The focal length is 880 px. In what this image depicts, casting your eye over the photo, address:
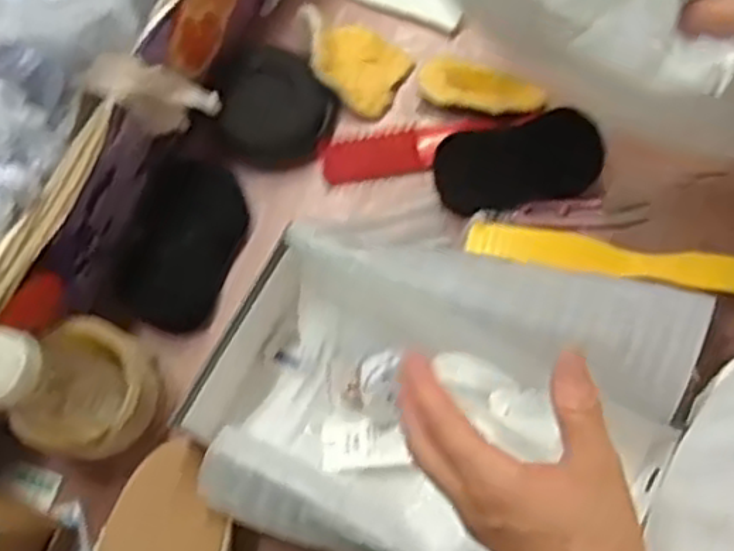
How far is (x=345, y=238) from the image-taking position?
1.987 feet

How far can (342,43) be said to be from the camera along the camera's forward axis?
2.295ft

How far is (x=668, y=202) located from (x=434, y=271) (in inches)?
8.40

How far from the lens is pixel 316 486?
0.560m

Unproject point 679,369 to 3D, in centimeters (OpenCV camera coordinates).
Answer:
(19.0, 5.7, 52.2)

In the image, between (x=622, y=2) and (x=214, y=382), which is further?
(x=214, y=382)

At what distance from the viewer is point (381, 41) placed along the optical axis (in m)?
0.709

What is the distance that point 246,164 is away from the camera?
69.4 centimetres

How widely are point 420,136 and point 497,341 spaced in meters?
0.194

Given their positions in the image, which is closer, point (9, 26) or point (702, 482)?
point (702, 482)

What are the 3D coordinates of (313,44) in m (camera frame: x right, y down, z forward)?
(-0.040, -0.176, 0.686)

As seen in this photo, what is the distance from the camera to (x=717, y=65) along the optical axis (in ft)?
1.645

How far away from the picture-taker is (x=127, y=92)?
0.573m

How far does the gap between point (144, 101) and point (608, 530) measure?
15.47 inches

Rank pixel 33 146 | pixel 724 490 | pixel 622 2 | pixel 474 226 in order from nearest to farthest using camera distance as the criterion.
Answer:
pixel 724 490 < pixel 622 2 < pixel 33 146 < pixel 474 226

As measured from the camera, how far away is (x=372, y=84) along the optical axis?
0.705m

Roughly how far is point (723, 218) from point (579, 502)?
1.177 feet

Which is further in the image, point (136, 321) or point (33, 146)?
point (136, 321)

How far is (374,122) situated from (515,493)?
1.285ft

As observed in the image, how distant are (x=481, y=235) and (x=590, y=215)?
96mm

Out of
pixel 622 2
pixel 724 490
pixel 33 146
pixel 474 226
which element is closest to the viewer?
pixel 724 490

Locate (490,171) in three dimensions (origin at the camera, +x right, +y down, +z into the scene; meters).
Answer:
(0.092, -0.077, 0.655)

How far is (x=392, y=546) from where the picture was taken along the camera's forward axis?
1.756ft
